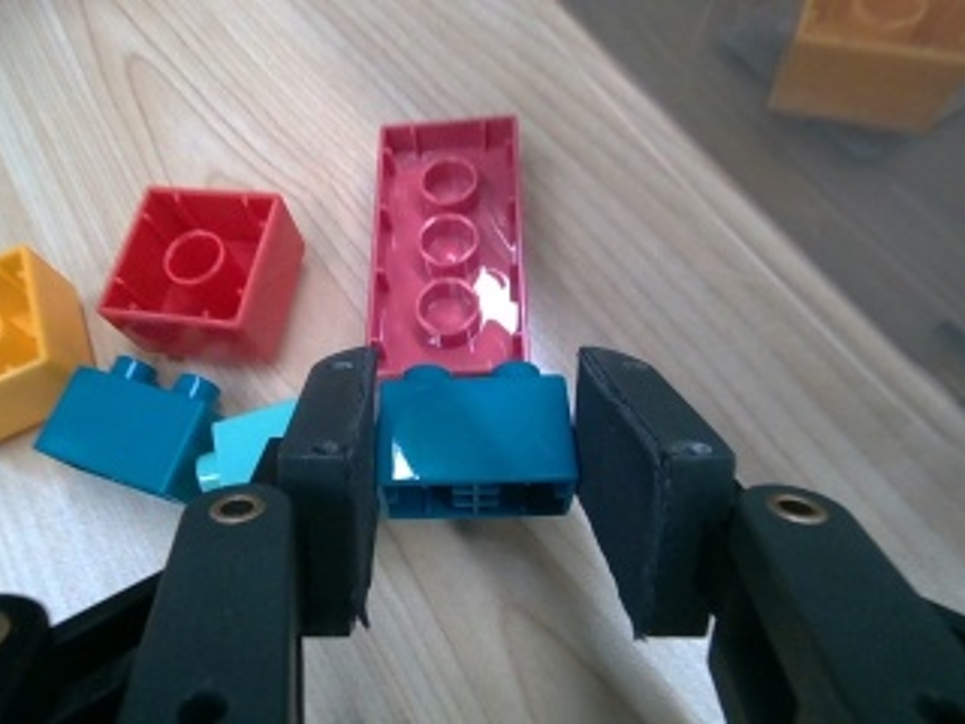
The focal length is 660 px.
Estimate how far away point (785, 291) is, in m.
0.137
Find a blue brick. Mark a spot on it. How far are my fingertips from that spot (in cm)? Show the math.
Where the fingertips would meet: at (475, 400), depth ≈ 11.2 cm
Blue brick: at (474, 444), depth ≈ 9.7 cm
Forward = object depth − fingertip depth = 9.7 − 11.2 = -1.5 cm
Right of the fingertips ≈ -0.1 cm
Down from the fingertips ≈ 0.6 cm
Total distance = √(forward² + right² + down²) = √((-1.5)² + (-0.1)² + 0.6²) = 1.6 cm
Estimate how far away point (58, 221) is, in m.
0.173
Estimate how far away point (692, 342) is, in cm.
13.5
